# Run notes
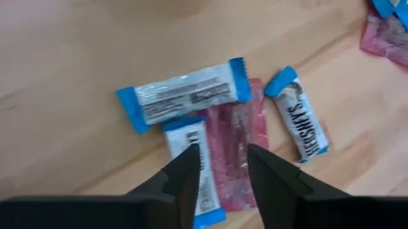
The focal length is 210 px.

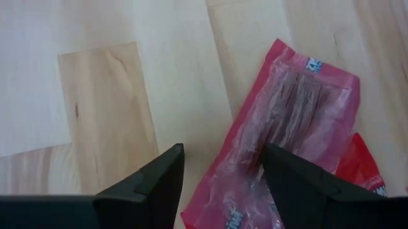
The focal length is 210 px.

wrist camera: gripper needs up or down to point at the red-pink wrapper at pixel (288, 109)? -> Up
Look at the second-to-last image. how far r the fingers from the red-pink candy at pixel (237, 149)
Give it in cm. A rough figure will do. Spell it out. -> Seven centimetres
